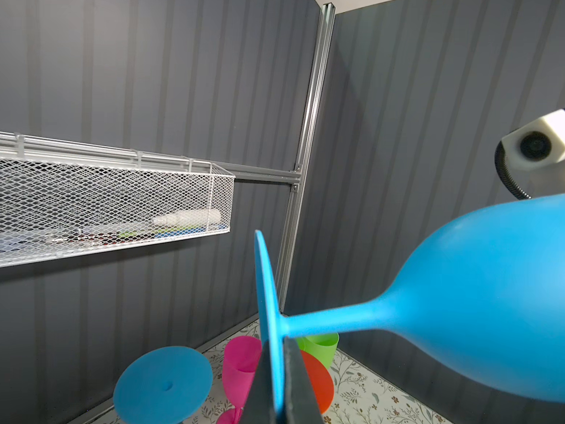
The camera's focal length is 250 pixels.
I want to know how far the spot at x=3, y=219 is from the spot at x=229, y=128.
Options: 0.423 meters | 0.298 meters

0.423 meters

Tell me the distance between the camera and the spot at x=216, y=238.
Options: 0.641 meters | 0.429 meters | 0.956 meters | 1.428 meters

0.641 meters

From where this photo was taken, how far away is the spot at x=3, y=219?
Options: 2.164 meters | 1.049 meters | 0.508 meters | 0.246 meters

0.246 meters

How far does the spot at x=282, y=173 lie from the point of view of this shot?
Options: 0.763 meters | 1.620 meters | 7.306 meters | 3.440 meters

0.763 meters

